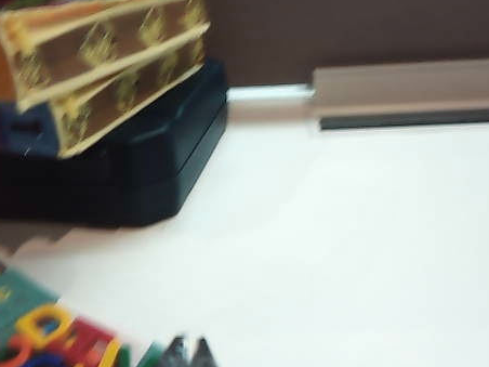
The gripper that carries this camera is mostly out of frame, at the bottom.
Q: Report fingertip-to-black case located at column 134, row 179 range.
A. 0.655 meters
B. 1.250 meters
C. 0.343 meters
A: C
